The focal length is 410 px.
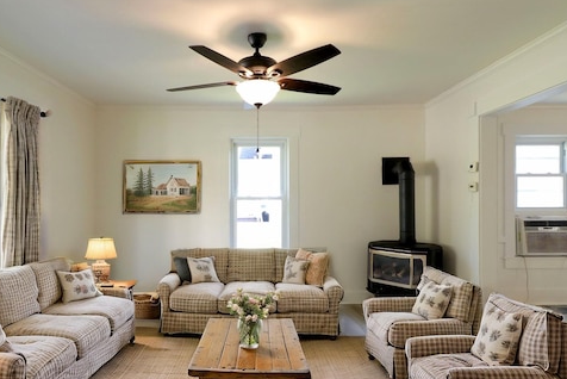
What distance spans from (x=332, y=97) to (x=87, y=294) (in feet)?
12.3

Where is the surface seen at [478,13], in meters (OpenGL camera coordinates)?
(1.39, 1.26, -3.17)

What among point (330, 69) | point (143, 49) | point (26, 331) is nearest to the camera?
point (26, 331)

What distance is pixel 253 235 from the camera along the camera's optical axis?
19.9 ft

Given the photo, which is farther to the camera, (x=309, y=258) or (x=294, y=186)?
(x=294, y=186)

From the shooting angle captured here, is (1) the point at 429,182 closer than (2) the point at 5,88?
No

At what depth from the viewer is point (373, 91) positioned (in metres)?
5.28

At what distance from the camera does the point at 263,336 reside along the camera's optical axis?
317cm

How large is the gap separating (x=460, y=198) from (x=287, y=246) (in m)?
2.33

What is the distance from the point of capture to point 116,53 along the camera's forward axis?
3.72 meters

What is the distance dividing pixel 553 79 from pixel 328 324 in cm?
300

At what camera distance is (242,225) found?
6.04m

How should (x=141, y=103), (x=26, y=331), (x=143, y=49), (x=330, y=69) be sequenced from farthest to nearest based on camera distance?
1. (x=141, y=103)
2. (x=330, y=69)
3. (x=143, y=49)
4. (x=26, y=331)

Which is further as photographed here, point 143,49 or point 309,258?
point 309,258

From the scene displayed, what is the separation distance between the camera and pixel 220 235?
5.84 metres

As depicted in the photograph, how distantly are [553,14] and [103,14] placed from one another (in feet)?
10.8

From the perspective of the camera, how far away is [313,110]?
19.8 ft

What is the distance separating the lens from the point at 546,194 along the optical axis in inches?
242

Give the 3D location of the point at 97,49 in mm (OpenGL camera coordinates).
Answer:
(-1668, 1249, -3621)

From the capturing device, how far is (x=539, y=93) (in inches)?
151

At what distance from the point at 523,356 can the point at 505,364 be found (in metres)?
0.10

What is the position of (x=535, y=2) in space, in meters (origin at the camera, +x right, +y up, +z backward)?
(1.71, 1.27, -3.04)

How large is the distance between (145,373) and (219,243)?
2621 millimetres
